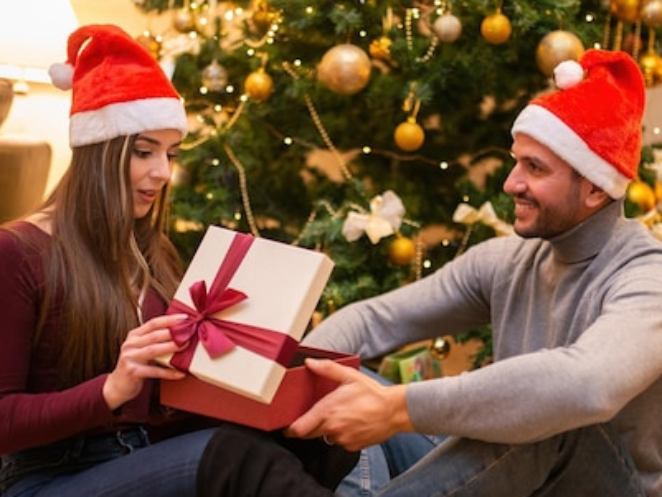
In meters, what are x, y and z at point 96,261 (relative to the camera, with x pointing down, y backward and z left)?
(0.02, -1.73, 0.35)

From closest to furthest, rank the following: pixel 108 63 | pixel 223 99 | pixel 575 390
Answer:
pixel 575 390 → pixel 108 63 → pixel 223 99

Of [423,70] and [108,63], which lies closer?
[108,63]

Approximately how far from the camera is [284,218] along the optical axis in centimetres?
322

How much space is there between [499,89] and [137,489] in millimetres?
1696

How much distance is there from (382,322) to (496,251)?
0.78ft

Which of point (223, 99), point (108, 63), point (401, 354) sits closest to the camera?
point (108, 63)

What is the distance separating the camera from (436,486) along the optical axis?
167cm

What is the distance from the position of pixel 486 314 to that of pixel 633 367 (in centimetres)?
56

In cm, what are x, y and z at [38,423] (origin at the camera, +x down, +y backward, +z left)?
(24, -158, 40)

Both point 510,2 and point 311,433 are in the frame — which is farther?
point 510,2

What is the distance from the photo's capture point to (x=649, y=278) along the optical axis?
5.49 ft

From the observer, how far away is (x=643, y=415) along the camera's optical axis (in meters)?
1.75

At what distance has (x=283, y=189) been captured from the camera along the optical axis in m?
3.29

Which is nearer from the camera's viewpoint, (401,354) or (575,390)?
(575,390)

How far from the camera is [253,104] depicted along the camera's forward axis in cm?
308

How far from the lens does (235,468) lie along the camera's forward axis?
1.51 m

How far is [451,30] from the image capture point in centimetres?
278

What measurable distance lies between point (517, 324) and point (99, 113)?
77 cm

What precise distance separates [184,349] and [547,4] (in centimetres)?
162

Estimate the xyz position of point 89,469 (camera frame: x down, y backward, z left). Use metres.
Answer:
(0.32, -1.66, 0.35)

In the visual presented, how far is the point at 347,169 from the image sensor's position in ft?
10.7

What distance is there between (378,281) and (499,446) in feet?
4.28
